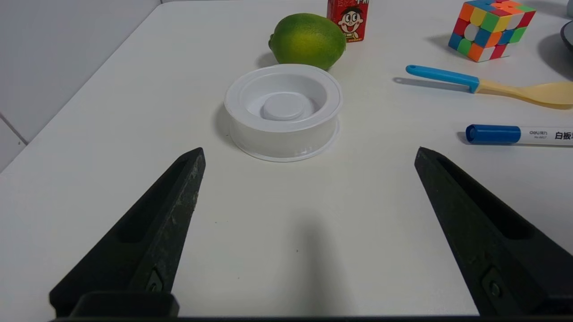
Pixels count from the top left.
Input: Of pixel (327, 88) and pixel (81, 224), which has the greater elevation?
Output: Pixel (327, 88).
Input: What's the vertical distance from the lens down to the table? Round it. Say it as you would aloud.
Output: Eighteen centimetres.
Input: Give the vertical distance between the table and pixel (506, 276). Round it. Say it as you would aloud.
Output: Eleven centimetres.
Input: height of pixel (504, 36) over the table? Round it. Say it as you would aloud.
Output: Three centimetres.
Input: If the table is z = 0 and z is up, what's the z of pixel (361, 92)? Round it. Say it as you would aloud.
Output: Zero centimetres.
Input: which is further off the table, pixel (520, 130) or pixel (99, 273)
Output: Pixel (99, 273).
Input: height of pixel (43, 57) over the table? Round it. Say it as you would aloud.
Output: Five centimetres.
